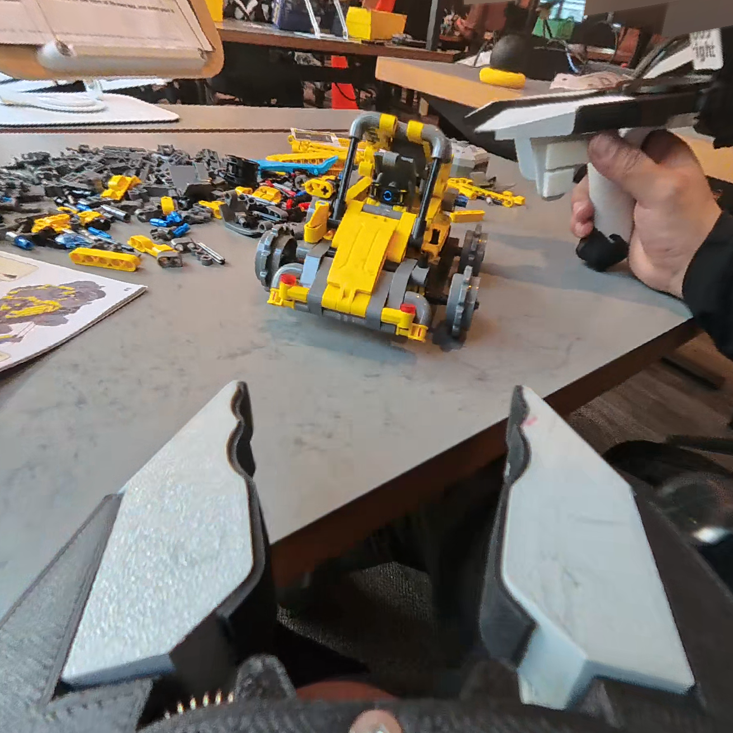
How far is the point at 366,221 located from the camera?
26.3 cm

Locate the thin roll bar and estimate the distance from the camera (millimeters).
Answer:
[397, 132], 272 millimeters

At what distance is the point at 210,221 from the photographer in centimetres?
38.2

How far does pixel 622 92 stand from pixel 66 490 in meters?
0.403

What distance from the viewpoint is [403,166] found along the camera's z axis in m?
0.272

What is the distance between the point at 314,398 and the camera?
21.5cm

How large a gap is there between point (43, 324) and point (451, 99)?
0.745 metres

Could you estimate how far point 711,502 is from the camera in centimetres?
16.6

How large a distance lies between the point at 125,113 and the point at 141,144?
0.138 m

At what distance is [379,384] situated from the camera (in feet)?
0.751

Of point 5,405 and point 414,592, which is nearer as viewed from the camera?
point 5,405

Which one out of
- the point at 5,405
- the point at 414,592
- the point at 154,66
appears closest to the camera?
the point at 5,405

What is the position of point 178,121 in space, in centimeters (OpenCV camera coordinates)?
(-24.8, -31.8, 66.0)

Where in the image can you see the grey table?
(18,469)

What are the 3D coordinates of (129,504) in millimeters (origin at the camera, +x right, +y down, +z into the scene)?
(-45, 27, 85)

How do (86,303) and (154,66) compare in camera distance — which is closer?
(86,303)

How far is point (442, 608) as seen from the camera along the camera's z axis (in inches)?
9.00

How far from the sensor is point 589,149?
33.0 cm

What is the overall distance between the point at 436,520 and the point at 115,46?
1.897 feet
